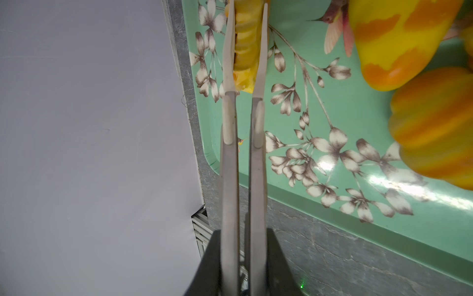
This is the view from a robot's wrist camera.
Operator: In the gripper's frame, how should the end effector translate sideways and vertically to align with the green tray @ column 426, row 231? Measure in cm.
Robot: right: 18.7 centimeters, down: 5.7 centimeters
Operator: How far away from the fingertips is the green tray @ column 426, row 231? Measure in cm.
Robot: 20.1 centimeters
